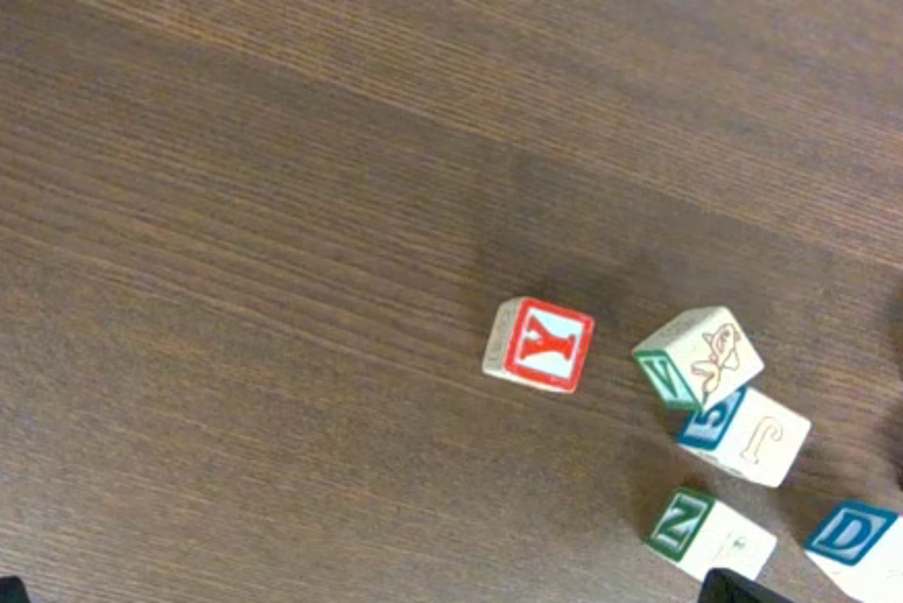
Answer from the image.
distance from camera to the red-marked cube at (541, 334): 25.4 cm
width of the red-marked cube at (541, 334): 3.5 cm
